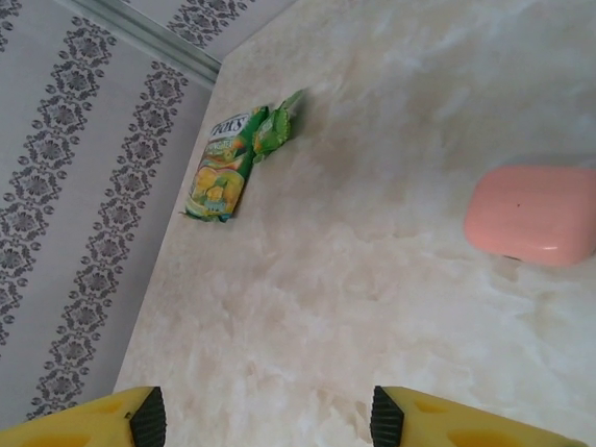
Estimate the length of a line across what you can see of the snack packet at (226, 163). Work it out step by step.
Actual size ≈ 14.1 cm
Opposite edges: (205, 220), (245, 113)
Size in the image = √((245 − 205)² + (220 − 113)²) = 114 px
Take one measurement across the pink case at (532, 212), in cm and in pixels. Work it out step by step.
Actual size ≈ 4.5 cm
Opposite edges: (532, 166), (532, 262)
Size in the image = 262 − 166 = 96 px
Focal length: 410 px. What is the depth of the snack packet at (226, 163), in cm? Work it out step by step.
Depth = focal length × actual size / size in the image = 410 × 14.1 / 114 = 50.7 cm
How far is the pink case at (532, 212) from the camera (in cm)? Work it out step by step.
Depth = focal length × actual size / size in the image = 410 × 4.5 / 96 = 19.2 cm
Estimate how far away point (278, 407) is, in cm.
31.5
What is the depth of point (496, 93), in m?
0.240
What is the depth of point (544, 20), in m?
0.228
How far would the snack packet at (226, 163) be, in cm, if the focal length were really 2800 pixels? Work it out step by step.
Depth = focal length × actual size / size in the image = 2800 × 14.1 / 114 = 346.3 cm
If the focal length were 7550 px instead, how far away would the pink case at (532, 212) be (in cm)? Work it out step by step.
Depth = focal length × actual size / size in the image = 7550 × 4.5 / 96 = 353.9 cm
